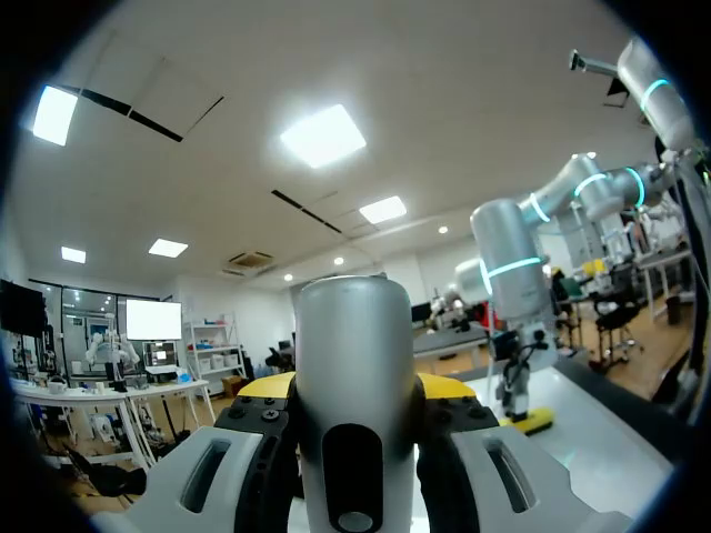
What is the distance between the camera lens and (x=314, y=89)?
1.32 metres

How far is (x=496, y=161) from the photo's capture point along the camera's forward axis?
252.0 centimetres

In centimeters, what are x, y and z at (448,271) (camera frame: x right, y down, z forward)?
(183.9, -6.8, 473.6)

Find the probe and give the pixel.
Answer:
(356, 366)

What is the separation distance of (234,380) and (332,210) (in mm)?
3579

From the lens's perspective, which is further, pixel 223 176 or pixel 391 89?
pixel 223 176

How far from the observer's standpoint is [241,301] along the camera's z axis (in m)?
5.03

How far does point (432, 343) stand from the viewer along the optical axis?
1.80m

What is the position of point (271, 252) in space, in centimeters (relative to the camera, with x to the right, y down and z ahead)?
(-164.8, -40.8, 412.1)

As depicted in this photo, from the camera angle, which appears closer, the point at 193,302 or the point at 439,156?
the point at 439,156

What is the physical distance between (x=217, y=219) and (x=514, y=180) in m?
4.46

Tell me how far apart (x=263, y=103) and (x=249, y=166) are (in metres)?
0.76

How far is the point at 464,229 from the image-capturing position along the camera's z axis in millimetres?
4613

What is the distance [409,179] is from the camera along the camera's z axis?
2.79m

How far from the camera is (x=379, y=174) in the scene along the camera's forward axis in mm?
2613

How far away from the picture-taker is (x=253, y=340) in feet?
16.35

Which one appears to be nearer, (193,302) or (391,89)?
(391,89)

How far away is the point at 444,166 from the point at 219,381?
17.481 ft
